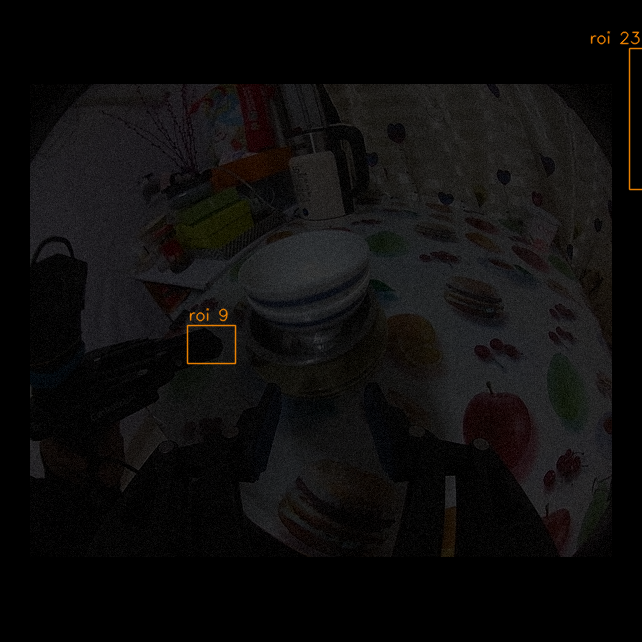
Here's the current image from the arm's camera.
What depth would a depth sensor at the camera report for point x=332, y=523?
129 mm
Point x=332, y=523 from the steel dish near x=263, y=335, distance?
183 mm
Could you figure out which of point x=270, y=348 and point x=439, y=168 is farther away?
Point x=439, y=168
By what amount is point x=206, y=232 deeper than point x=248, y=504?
292 mm
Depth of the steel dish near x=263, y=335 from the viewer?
213 mm
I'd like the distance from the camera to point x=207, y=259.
514 mm
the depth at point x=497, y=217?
429 mm
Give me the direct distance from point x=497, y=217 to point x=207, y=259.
824 mm
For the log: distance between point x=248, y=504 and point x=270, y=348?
150 mm
